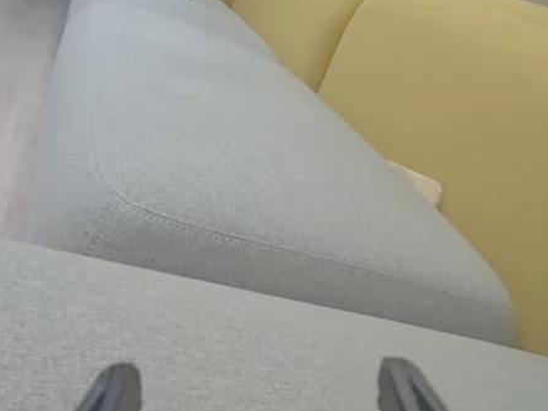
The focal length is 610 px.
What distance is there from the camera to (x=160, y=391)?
25.7 centimetres

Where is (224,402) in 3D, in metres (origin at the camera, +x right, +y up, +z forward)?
(-0.022, -0.089, 0.265)

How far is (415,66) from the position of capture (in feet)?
4.17

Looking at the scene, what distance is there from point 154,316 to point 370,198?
49.3 centimetres

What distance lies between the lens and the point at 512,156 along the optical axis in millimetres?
928

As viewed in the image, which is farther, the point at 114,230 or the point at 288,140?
the point at 288,140

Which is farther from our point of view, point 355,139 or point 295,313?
point 355,139

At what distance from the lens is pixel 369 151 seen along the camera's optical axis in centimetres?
106.8

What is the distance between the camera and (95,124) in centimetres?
69.9

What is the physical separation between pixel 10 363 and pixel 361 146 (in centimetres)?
88.6

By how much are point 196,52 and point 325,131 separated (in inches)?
11.14

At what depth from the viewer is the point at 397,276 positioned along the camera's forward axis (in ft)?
2.17

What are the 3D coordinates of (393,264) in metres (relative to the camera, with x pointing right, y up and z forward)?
(0.131, -0.065, 0.666)

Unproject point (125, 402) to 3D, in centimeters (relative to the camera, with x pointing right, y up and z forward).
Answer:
(-2.4, -3.1, 9.1)

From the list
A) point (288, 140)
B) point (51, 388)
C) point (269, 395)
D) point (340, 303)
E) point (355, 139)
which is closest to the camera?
point (51, 388)

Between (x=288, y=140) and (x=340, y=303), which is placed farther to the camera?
(x=288, y=140)

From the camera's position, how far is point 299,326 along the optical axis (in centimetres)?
37.8

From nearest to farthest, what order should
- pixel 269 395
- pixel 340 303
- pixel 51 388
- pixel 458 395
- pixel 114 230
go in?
pixel 51 388 < pixel 269 395 < pixel 458 395 < pixel 114 230 < pixel 340 303

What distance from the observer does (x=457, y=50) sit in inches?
45.85

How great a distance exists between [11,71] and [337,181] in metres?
1.44

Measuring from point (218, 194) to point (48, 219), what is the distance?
0.581ft

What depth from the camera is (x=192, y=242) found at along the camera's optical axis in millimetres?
566

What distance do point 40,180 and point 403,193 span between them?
500 mm
